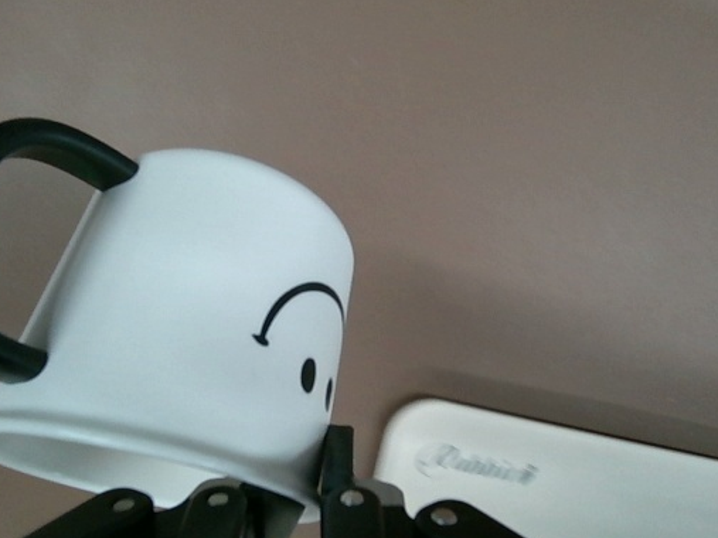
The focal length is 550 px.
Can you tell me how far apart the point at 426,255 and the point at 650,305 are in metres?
0.17

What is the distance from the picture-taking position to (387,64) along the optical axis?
0.39m

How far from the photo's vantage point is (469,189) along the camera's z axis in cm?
39.6

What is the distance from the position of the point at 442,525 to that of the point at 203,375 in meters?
0.06

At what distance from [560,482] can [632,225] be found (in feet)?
0.65

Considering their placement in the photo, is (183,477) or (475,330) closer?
(183,477)

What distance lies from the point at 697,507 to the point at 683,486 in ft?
0.07

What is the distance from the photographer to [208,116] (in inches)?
15.28

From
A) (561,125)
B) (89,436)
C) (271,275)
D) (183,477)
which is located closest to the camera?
(89,436)

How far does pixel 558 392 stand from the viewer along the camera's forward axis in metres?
0.41

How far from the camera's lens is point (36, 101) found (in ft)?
1.26

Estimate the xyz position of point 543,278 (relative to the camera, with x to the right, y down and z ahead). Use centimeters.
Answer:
(13.4, 0.7, 40.3)

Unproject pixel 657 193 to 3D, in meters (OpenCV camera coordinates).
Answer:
(0.215, -0.055, 0.399)

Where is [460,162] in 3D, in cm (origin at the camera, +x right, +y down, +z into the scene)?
(7.3, -7.6, 39.4)

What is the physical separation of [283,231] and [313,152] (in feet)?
0.85

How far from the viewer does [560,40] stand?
38.8cm

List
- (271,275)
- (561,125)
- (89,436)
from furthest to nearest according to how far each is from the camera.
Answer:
(561,125) > (271,275) > (89,436)

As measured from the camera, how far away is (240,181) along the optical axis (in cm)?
14.5

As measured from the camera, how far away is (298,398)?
0.14 meters

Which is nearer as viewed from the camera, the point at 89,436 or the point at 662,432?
the point at 89,436

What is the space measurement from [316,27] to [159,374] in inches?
12.97

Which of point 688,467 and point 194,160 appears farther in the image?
point 688,467

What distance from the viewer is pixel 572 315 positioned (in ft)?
1.33
